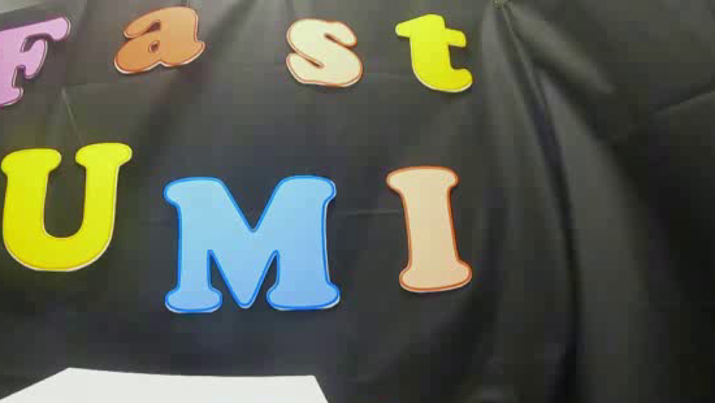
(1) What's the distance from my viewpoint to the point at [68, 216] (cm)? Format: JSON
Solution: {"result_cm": 71.2}
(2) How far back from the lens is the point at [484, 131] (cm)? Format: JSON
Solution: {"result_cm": 96.3}
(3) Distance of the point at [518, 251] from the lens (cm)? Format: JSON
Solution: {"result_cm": 85.3}
